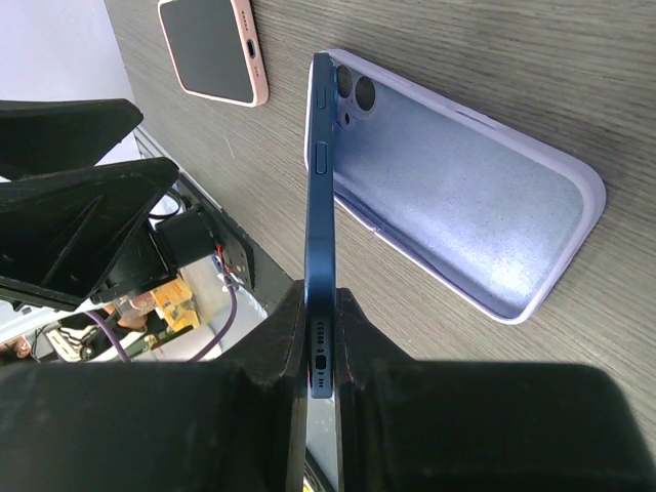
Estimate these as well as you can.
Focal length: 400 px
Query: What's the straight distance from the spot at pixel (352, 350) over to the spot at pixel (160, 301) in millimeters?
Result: Around 886 millimetres
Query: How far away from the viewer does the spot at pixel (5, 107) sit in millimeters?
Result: Around 204 millimetres
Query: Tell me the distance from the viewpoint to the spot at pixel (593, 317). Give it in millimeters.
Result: Around 151 millimetres
